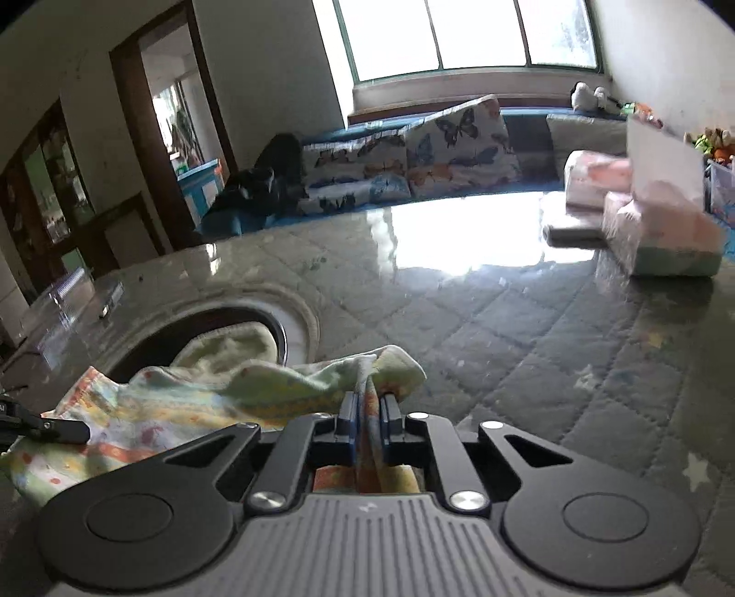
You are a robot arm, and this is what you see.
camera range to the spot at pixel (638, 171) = 23.0 cm
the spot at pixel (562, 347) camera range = 20.5 cm
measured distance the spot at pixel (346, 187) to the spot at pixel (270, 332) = 157.7 cm
